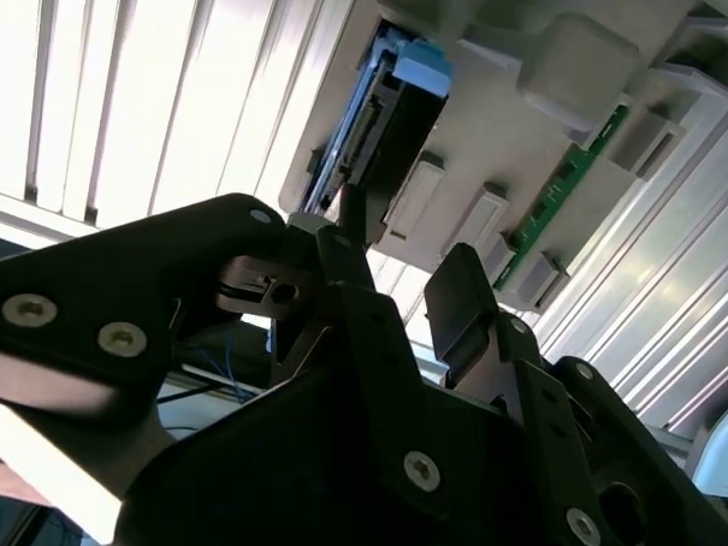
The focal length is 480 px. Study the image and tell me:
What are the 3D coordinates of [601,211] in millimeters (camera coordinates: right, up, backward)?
(161, 42, -320)

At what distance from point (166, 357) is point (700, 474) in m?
0.49

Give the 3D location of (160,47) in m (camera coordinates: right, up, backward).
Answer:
(-0.118, 0.131, -0.275)

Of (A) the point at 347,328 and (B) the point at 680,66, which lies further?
(B) the point at 680,66

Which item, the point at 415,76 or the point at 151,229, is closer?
the point at 151,229

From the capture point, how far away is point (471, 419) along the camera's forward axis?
0.285 feet

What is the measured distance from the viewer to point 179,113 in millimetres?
295

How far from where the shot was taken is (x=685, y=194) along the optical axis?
0.32m

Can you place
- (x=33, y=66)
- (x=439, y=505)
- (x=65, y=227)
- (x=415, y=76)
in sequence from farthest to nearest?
(x=65, y=227) > (x=33, y=66) > (x=415, y=76) > (x=439, y=505)

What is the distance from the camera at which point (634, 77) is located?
0.27 meters

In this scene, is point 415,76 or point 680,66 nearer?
point 415,76

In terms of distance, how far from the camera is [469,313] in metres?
0.13

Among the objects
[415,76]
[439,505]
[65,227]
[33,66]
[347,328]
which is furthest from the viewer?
[65,227]

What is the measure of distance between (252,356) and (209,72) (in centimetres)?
120.5

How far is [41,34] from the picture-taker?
0.27 m

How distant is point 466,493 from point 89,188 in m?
0.33

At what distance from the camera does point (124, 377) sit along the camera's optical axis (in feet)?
0.21

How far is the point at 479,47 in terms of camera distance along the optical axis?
26.6 centimetres

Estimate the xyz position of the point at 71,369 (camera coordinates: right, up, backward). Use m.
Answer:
(-0.038, -0.013, -0.062)

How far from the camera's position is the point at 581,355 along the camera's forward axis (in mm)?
391

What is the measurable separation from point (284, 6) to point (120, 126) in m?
0.13

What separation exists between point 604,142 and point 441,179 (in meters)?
0.10

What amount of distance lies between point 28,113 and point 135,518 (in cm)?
32.9
